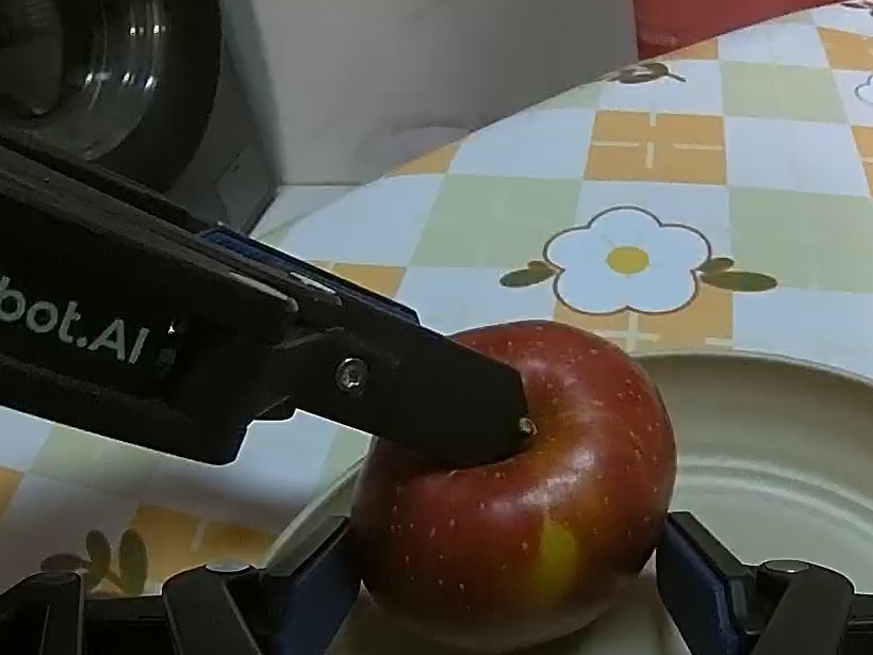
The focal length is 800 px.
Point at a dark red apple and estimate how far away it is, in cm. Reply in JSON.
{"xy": [500, 556], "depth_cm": 11.7}
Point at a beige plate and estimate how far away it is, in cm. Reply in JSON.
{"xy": [820, 464], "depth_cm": 18.0}
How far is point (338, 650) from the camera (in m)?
0.168
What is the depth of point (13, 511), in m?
0.221
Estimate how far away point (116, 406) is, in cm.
7.1
